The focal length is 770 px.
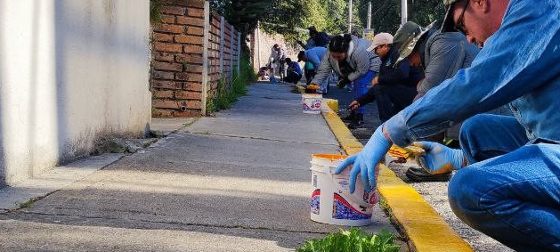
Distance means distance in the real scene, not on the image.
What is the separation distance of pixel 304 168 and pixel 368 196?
194 cm

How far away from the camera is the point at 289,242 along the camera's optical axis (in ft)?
10.4

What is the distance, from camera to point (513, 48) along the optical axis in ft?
7.56

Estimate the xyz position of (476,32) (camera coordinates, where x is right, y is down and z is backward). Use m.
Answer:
(0.74, -0.35, -2.83)

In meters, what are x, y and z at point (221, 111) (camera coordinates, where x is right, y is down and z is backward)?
(-0.72, -0.18, -9.84)

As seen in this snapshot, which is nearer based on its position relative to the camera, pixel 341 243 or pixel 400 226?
pixel 341 243

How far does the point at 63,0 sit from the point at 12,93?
972 mm

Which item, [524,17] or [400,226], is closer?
[524,17]

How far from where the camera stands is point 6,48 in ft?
12.7

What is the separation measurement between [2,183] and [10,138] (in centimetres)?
23

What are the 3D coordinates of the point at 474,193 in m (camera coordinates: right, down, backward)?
(0.61, 0.21, -2.34)

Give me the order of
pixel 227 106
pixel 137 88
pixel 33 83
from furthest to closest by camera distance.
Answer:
pixel 227 106 → pixel 137 88 → pixel 33 83

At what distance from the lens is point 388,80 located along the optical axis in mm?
8147

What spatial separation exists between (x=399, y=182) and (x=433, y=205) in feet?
1.66

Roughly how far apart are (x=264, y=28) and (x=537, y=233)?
2035 cm

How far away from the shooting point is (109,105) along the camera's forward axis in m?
5.72

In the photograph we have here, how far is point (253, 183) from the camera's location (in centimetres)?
460

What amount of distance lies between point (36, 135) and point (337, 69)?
6636 millimetres

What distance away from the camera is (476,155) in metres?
3.05

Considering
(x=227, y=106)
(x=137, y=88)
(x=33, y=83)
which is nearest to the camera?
(x=33, y=83)

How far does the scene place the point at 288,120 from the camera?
30.2ft

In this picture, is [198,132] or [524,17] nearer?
[524,17]

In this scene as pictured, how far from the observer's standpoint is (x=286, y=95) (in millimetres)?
15034
